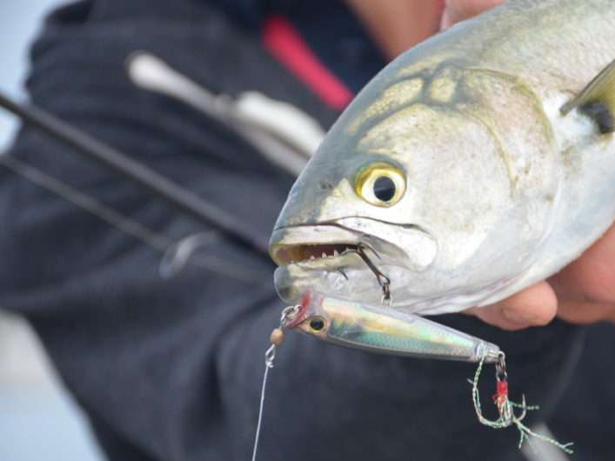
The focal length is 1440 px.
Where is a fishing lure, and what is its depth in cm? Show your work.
Pixel: (411, 344)
Edges: (302, 296), (569, 443)
Size in the image = sqrt((569 - 302)**2 + (443 - 296)**2) = 305 px
True size ~ 12.0 cm
Depth = focal length * true size / size in the image = 1440 * 12.0 / 305 = 56.7 cm
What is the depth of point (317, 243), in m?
0.569
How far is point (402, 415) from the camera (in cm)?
83.2
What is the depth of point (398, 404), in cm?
82.6
